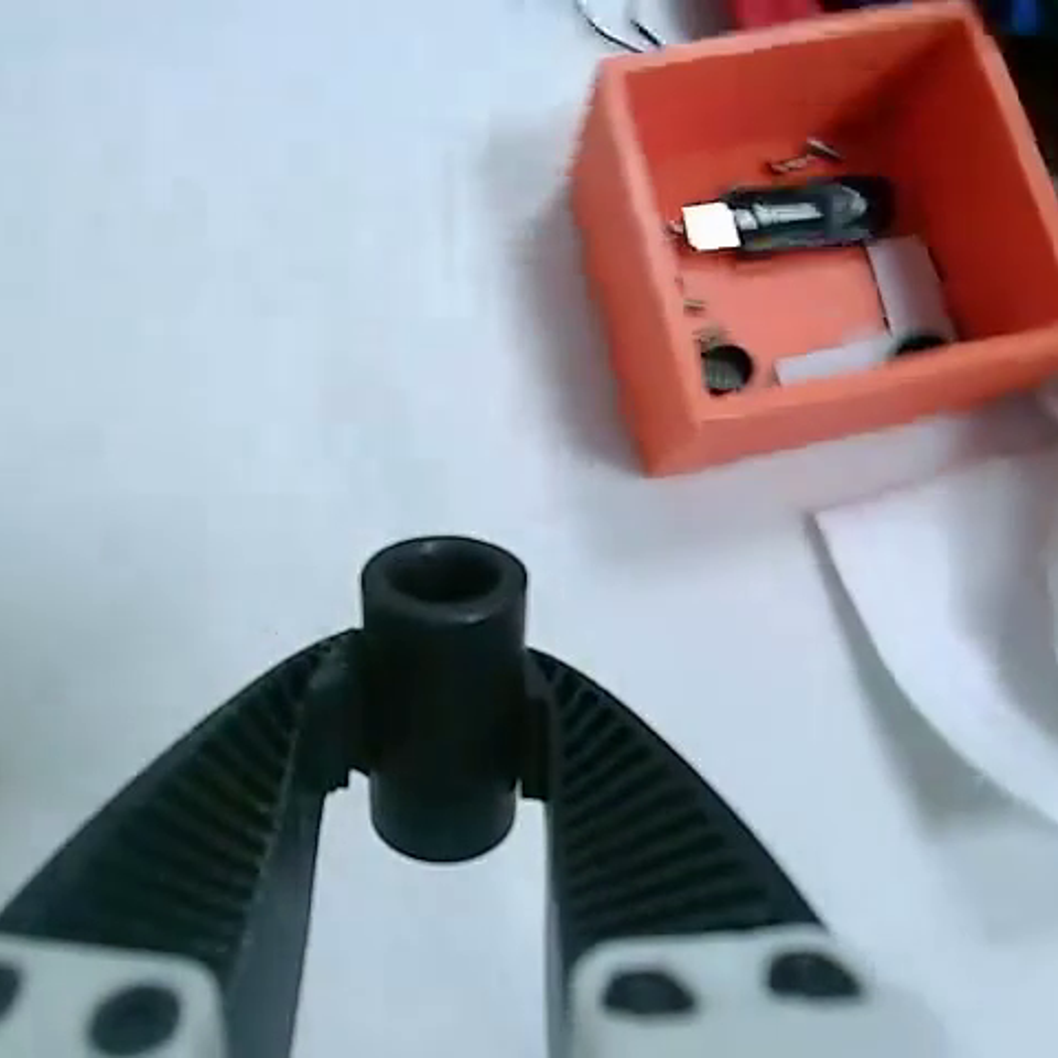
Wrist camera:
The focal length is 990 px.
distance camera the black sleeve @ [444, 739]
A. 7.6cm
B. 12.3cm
B

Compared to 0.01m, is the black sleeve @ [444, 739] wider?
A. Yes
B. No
A

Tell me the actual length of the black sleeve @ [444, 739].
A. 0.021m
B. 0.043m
B

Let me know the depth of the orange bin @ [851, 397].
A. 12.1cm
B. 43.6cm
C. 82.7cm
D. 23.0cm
D

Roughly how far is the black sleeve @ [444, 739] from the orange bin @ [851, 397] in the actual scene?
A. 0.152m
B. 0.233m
A

